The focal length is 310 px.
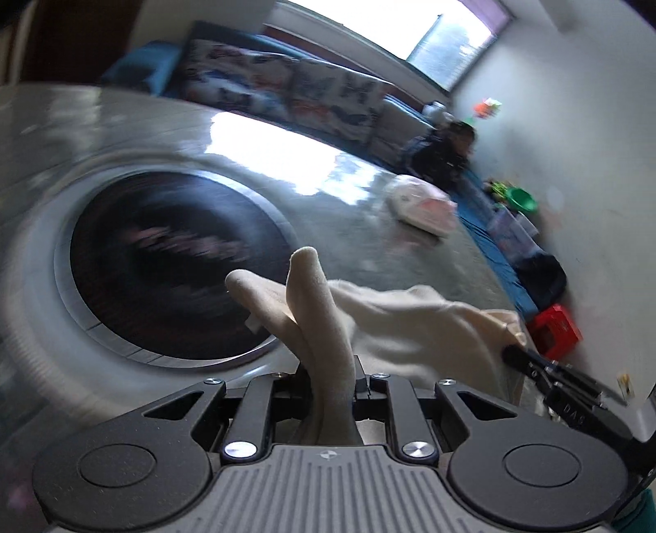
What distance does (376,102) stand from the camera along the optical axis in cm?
169.9

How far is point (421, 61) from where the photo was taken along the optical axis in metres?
2.285

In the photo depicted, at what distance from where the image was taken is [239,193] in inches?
13.27

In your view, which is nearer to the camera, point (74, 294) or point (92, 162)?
point (74, 294)

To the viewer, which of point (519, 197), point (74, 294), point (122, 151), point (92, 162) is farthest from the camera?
point (519, 197)

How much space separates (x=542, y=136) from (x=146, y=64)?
8.835 ft

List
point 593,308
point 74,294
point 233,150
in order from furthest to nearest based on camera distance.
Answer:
1. point 593,308
2. point 233,150
3. point 74,294

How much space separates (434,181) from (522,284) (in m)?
0.925

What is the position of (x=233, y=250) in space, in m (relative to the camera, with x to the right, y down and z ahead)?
(-0.093, -0.037, 0.282)

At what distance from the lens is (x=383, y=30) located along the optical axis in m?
1.966

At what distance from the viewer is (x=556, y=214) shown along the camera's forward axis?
1776 mm

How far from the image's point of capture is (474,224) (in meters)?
1.978

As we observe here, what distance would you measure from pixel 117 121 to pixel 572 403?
60.3 cm

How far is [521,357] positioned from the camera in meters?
0.239

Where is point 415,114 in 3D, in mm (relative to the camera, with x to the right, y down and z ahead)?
(643, -1317, 1962)

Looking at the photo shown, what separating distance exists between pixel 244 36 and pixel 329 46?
0.983 metres

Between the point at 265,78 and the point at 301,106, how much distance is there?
28.9cm

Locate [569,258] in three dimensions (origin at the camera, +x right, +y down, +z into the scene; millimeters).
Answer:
(1705, -219, 1686)

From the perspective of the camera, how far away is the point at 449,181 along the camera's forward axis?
168.6 cm

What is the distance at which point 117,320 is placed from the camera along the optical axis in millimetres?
180

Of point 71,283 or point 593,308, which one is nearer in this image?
point 71,283

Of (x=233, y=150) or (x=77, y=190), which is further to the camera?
(x=233, y=150)

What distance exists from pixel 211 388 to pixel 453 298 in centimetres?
41.4
